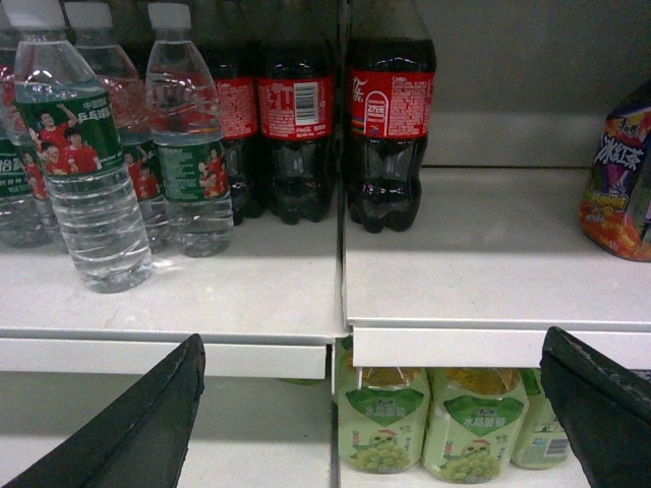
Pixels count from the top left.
How long is a straight line from the fingertips to the purple packet at pixel (620,173)? Round it. Answer: 39 centimeters
